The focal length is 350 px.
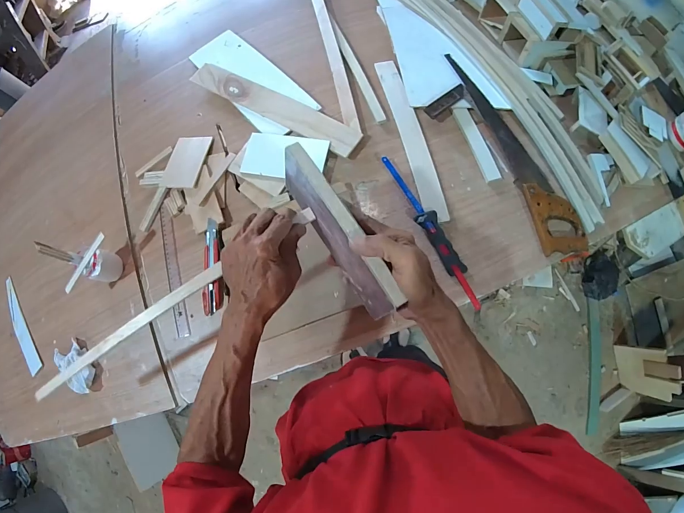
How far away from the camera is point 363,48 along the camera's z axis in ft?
2.224

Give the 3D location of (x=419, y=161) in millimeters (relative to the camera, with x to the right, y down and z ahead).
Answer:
(142, -174, 615)

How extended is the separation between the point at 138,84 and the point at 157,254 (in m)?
0.495

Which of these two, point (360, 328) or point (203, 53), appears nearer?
point (360, 328)

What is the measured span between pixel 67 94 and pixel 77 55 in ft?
0.675

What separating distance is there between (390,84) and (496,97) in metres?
0.220

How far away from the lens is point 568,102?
2.064 ft

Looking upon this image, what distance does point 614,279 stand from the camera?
1.261 meters

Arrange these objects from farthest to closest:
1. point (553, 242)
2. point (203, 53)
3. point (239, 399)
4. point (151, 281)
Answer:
point (203, 53), point (151, 281), point (553, 242), point (239, 399)

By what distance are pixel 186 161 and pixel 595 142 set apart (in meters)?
0.874

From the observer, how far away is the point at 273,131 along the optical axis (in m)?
0.633

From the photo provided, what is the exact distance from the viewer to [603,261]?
1248mm

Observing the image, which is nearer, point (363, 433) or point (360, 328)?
point (363, 433)

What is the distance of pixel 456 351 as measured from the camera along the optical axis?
35.1 cm

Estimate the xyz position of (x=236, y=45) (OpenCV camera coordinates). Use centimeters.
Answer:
(-23.5, -50.9, 69.3)

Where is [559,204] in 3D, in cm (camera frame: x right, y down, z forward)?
(41.5, -10.6, 57.1)

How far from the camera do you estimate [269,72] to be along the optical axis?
663 millimetres

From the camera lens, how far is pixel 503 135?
23.72 inches

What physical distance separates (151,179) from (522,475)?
77.1cm

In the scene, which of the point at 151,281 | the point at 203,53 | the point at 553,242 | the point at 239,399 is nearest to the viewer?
the point at 239,399

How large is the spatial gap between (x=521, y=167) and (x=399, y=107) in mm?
260

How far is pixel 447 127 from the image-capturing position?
62.7 centimetres

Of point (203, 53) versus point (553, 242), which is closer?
point (553, 242)
